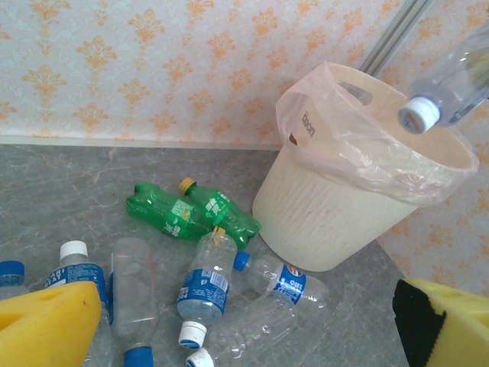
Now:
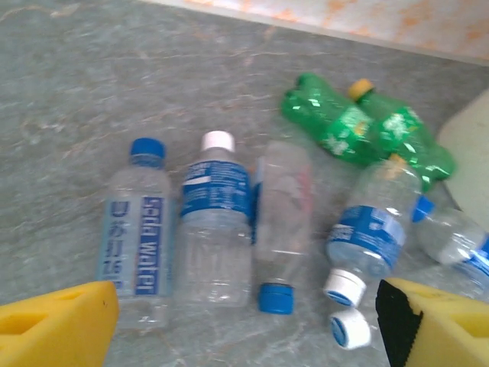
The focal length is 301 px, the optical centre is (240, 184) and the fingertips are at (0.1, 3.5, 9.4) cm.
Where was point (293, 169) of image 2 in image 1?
[138, 256]
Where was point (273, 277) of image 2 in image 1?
[133, 343]
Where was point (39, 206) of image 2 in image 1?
out of view
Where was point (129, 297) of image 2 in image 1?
out of view
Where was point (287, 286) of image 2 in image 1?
[146, 347]
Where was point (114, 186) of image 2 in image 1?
out of view
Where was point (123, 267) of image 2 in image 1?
out of view
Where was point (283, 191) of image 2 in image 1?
[132, 274]
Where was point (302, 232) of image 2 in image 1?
[152, 301]
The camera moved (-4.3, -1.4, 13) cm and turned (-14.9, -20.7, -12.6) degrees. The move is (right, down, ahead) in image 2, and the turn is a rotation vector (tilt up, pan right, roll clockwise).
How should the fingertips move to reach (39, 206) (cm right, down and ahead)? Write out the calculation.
Match in image 1: out of view, so can't triangulate
Estimated depth ≈ 27.2 cm
Right of the camera ≈ -18.4 cm
Down from the camera ≈ 2.1 cm
Offset = (right, down, depth) - fingertips = (-18.4, 2.1, 27.2) - (0.1, 3.5, 9.4) = (-18.5, -1.4, 17.8) cm
Would the fingertips close on that exact spot? no
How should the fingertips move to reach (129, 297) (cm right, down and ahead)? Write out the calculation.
Match in image 1: out of view, so can't triangulate
Estimated depth ≈ 21.2 cm
Right of the camera = (x - centre x) × depth / focal length = (129 - 240) × 21.2 / 301 = -7.8 cm
Down from the camera = (y - centre y) × depth / focal length = (297 - 184) × 21.2 / 301 = 8.0 cm
Offset = (right, down, depth) - fingertips = (-7.8, 8.0, 21.2) - (0.1, 3.5, 9.4) = (-7.9, 4.5, 11.8) cm
Would the fingertips close on that exact spot? no
